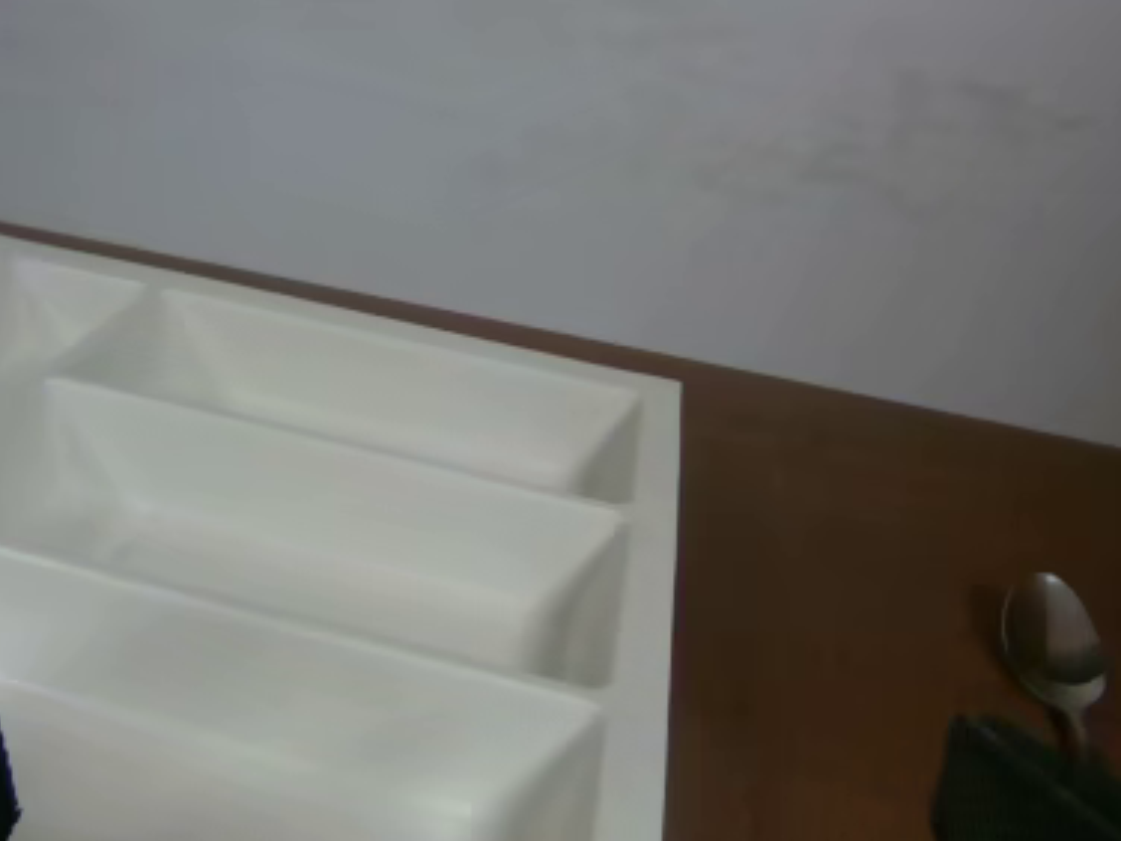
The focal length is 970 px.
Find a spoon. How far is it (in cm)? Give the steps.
Location: (1050, 642)
Edges: (1023, 685), (1098, 648)
Size in pixels = sqrt((1098 - 1023)**2 + (685 - 648)**2) = 84 px
Actual size ~ 3.4 cm
Depth = focal length * actual size / size in pixels = 970 * 3.4 / 84 = 39.3 cm
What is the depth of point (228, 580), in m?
0.378
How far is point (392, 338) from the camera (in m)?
0.474
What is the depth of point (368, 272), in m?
0.633
